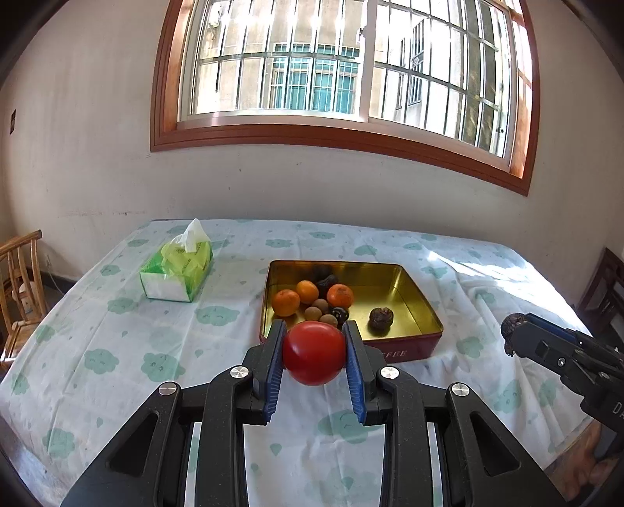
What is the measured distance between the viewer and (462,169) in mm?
687

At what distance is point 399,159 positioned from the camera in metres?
0.698

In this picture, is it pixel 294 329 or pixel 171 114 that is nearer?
pixel 294 329

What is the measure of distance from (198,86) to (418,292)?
3.513 feet

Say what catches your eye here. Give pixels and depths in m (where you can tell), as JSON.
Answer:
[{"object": "green tissue pack", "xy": [177, 272], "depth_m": 0.332}, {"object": "wooden chair", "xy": [20, 280]}, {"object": "red tin", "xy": [405, 349], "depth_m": 0.272}, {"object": "red tomato", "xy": [315, 353], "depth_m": 0.099}]

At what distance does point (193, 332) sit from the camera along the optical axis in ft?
0.977

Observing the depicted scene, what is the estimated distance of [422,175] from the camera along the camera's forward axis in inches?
28.33

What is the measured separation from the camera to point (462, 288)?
43.0cm

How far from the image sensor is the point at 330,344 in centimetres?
10.2

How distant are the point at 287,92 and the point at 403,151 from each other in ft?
1.700

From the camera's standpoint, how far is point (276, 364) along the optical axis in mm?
90

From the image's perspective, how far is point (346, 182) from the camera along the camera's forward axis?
0.745m

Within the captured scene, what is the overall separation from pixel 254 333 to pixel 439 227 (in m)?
0.777

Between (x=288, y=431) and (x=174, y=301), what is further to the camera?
(x=174, y=301)

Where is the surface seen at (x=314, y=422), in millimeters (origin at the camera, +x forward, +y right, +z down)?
(210, 1, 165)

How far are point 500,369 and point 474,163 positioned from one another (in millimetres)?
733

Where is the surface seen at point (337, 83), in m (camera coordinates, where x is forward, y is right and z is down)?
(0.750, 0.095, -0.714)

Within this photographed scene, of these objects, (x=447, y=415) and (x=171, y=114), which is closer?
(x=447, y=415)
